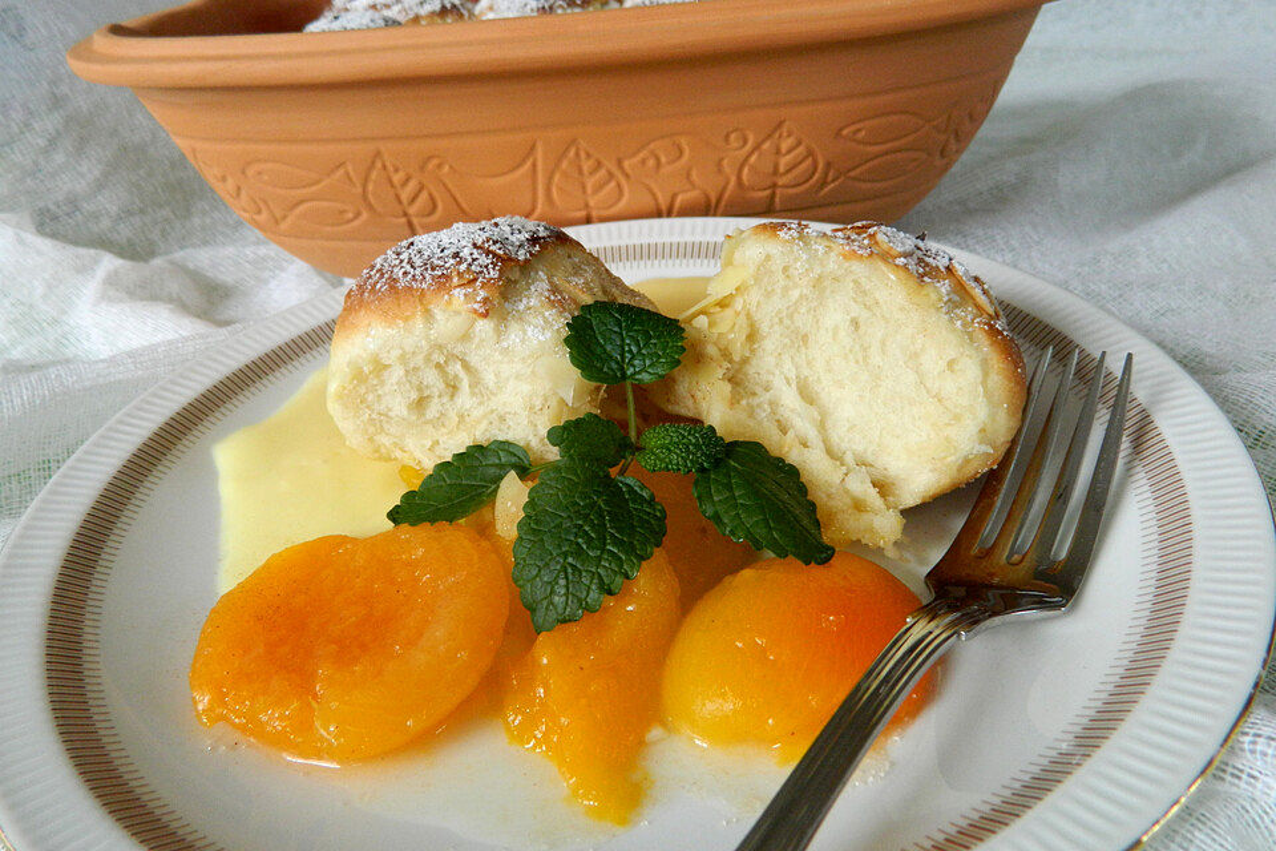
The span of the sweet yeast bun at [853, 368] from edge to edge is 5.5 centimetres.
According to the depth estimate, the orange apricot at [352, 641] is 19.4 centimetres from the camera.
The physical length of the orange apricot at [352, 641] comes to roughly 4.8 centimetres.
